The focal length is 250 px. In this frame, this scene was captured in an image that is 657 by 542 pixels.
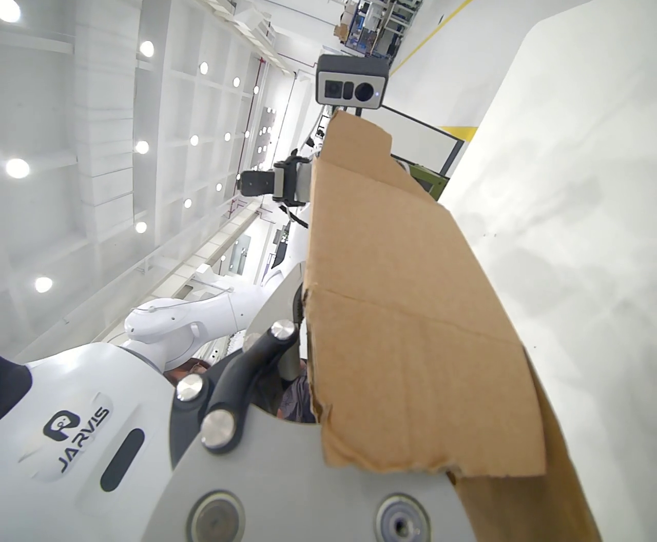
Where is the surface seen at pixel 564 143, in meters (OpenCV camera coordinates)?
(0.310, -0.141, 0.275)

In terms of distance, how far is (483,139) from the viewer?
0.44 meters

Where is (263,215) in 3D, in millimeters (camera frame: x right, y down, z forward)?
(-1514, -1163, 6794)

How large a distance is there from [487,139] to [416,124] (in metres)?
1.18

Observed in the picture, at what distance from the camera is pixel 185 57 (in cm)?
444.9

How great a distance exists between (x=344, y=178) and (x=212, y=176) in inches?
284.64

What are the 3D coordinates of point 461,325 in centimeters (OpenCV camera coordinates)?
(4.7, 2.2, 7.6)

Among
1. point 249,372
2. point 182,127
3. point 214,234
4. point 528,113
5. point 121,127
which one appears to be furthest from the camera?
point 214,234

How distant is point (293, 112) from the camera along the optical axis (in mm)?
6567

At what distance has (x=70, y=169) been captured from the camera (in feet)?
11.62

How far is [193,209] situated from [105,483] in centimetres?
690.3

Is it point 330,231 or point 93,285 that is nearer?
point 330,231

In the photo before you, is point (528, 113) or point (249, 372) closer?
point (249, 372)

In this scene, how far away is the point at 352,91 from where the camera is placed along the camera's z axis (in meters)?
0.23

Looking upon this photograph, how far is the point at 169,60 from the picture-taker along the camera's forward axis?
13.582 ft

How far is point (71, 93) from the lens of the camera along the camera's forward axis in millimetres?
3264

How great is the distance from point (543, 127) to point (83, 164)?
211.20 inches

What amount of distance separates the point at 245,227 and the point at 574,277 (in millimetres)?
6993

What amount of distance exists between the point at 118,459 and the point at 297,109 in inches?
297.57

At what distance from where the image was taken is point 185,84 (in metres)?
4.64

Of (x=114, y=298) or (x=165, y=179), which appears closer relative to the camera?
(x=114, y=298)

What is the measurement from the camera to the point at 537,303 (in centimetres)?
26.0

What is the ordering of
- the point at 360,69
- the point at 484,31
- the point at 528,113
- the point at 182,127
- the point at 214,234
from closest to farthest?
the point at 360,69 → the point at 528,113 → the point at 484,31 → the point at 182,127 → the point at 214,234
